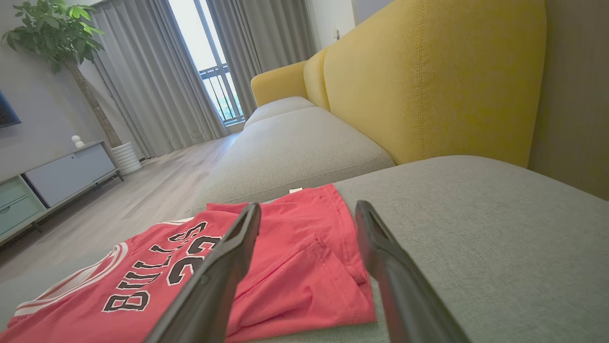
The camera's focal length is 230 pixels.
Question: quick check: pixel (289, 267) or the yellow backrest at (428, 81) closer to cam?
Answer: pixel (289, 267)

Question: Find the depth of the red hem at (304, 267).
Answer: 8.9 in

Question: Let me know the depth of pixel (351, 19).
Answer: 61.9 in

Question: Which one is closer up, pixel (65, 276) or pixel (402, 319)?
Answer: pixel (402, 319)

